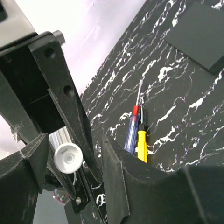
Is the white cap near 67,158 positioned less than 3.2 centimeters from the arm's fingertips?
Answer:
Yes.
